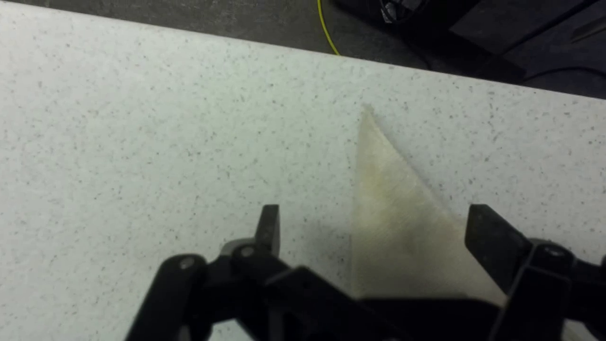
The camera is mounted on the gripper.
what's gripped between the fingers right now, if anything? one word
Nothing
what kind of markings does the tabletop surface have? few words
small dark speckles
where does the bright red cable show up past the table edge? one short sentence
The bright cable is yellow-green, not red, and it's near the top centre.
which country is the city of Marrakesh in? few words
Morocco
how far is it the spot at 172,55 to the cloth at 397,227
16.8 centimetres
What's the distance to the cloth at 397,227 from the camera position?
20.1 centimetres
